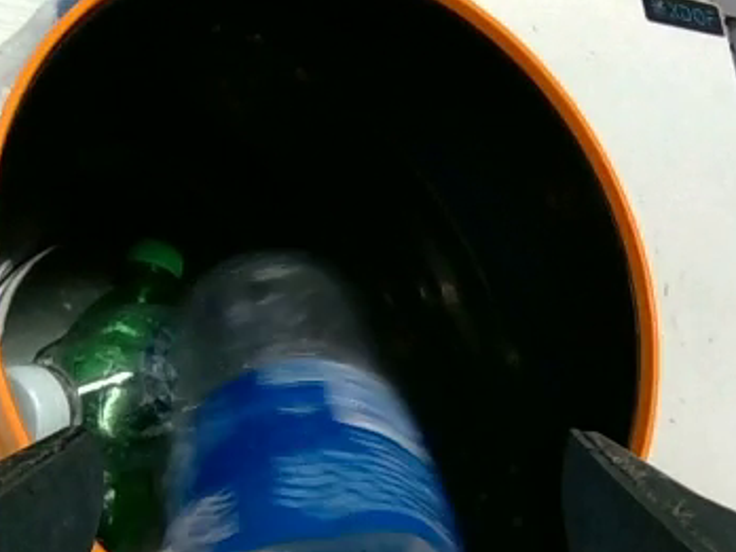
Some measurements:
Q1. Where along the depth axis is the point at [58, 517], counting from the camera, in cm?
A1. Estimated at 13 cm.

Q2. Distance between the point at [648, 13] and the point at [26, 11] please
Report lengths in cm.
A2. Around 54 cm, point to point.

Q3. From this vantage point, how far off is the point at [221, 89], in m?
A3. Roughly 0.32 m.

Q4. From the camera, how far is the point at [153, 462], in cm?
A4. Roughly 29 cm from the viewpoint.

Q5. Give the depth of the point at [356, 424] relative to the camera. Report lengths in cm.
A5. It's 22 cm away.

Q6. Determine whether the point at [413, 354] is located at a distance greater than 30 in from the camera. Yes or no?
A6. No.

